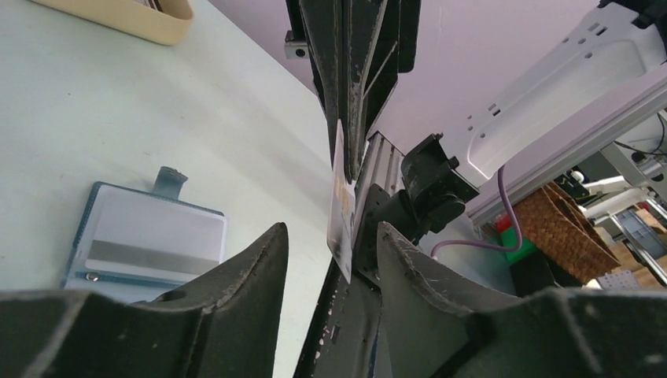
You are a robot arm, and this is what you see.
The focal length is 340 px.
Can you tell how far the surface at (x=576, y=193) is from the camera (inches)? Round it. Digits only. Answer: 44
Can you tell how far the surface at (x=338, y=324) is from the camera (inches)? Round it. Digits only. Answer: 13
Can you tell how far the surface at (x=537, y=37) is from the camera (inches)? Round it. Digits only. Answer: 23
